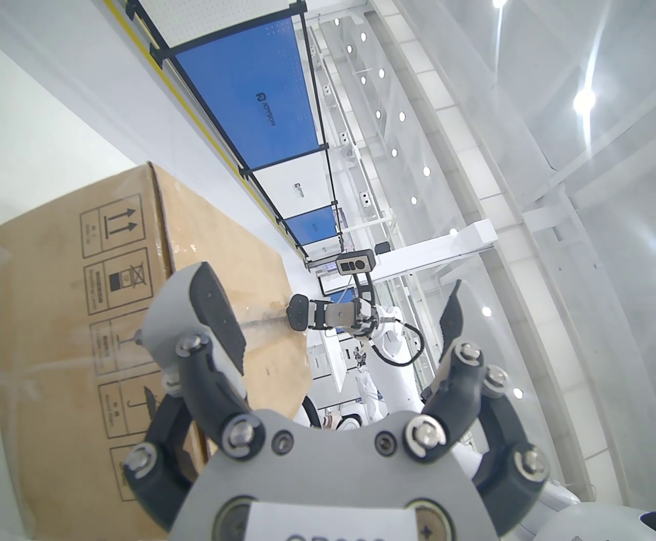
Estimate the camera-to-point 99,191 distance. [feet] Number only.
0.5
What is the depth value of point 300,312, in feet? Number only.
1.3
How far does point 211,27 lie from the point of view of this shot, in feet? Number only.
5.4
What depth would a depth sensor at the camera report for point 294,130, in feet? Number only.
9.1
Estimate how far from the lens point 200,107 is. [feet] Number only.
7.6
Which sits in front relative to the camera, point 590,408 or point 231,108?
point 231,108
